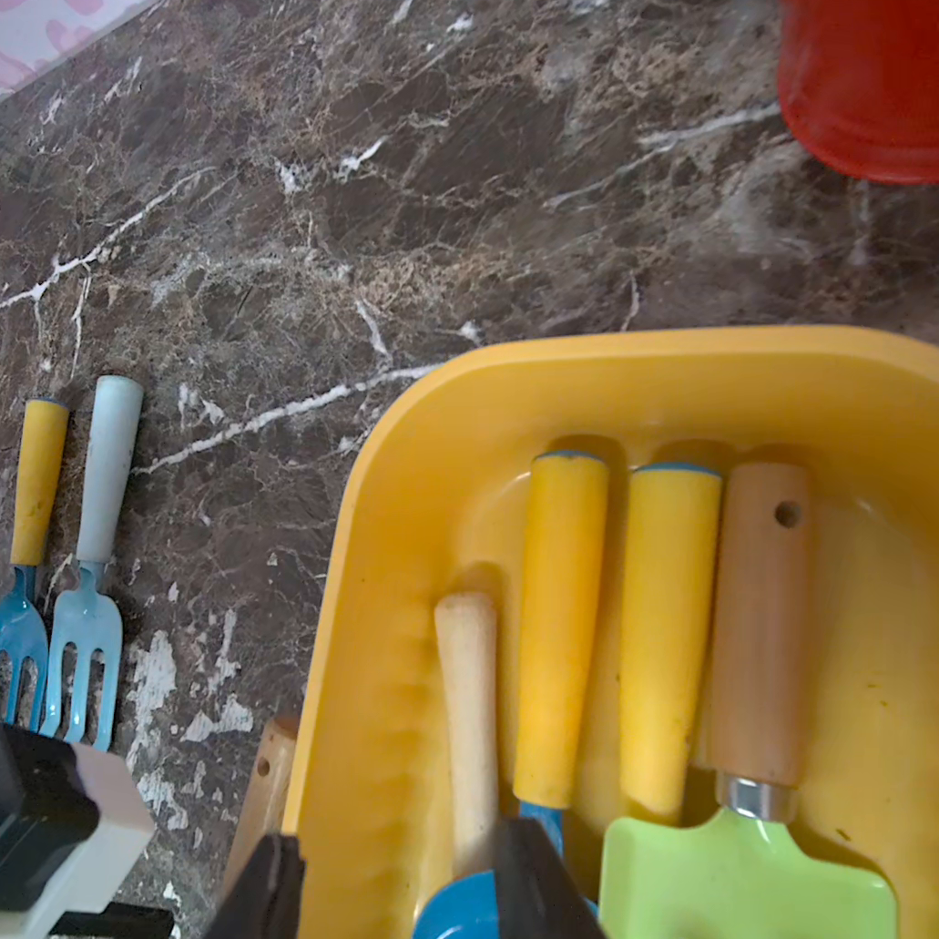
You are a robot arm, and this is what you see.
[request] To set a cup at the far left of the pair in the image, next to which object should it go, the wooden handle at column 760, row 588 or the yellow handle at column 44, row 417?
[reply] The yellow handle
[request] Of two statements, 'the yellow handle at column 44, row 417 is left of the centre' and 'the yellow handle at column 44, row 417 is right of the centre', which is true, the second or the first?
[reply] The first
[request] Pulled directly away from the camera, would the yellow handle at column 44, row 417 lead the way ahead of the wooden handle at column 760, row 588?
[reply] Yes
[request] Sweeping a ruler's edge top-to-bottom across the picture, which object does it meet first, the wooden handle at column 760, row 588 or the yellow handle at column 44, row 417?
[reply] The yellow handle
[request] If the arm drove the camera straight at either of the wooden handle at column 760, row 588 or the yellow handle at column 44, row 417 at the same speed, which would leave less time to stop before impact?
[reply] The wooden handle
